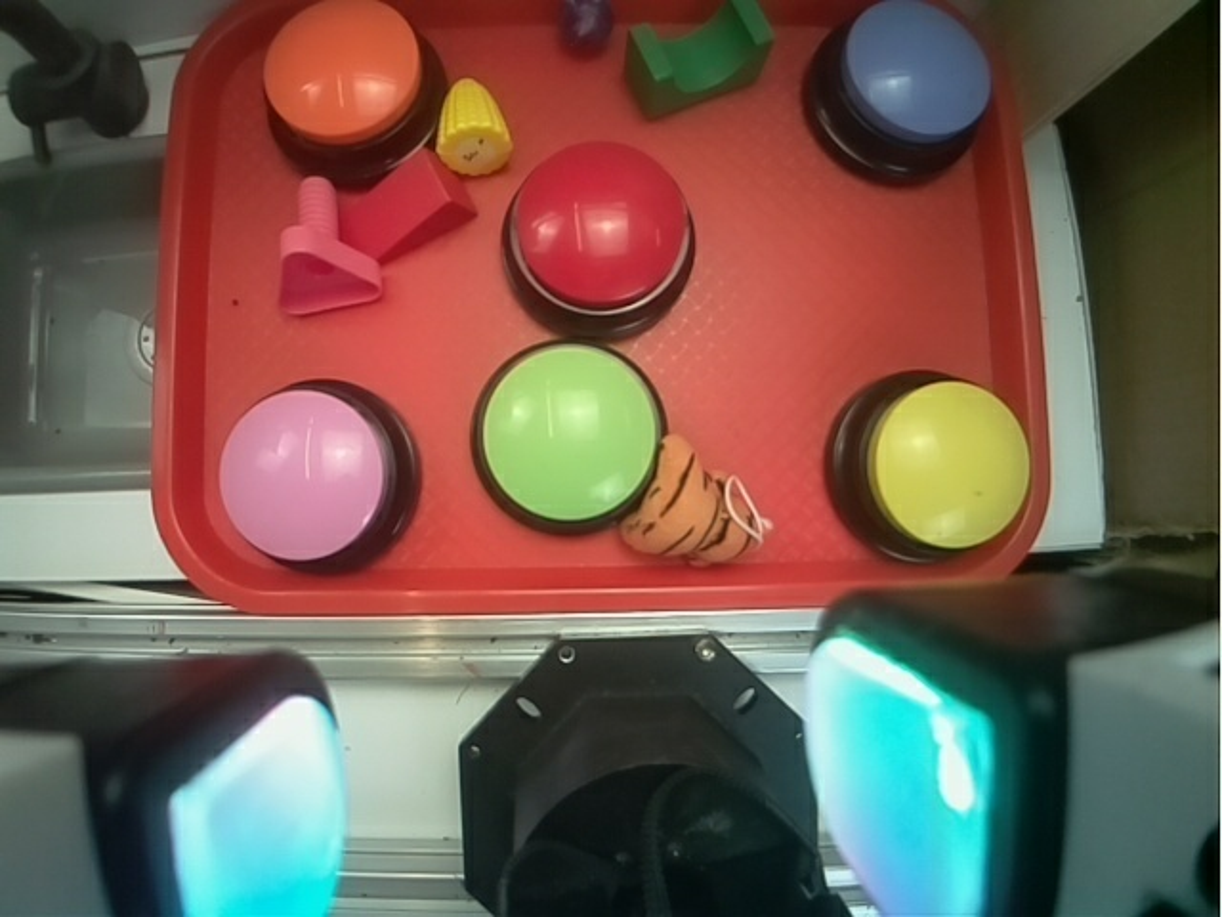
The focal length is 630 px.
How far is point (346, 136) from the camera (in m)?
0.262
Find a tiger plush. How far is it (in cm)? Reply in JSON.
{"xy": [682, 505], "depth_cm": 25.1}
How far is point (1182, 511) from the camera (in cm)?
27.2
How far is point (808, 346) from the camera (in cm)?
29.4
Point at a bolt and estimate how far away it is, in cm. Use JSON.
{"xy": [323, 258], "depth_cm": 25.6}
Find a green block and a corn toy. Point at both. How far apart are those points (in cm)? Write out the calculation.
Green block: pixel (697, 52), depth ≈ 28.4 cm
Corn toy: pixel (472, 127), depth ≈ 26.3 cm
Difference in the image plane ≈ 11.2 cm
Depth difference = 28.4 − 26.3 = 2.1 cm
Straight-line distance = √(difference in the image plane² + depth difference²) = √(11.2² + 2.1²) = 11.4 cm
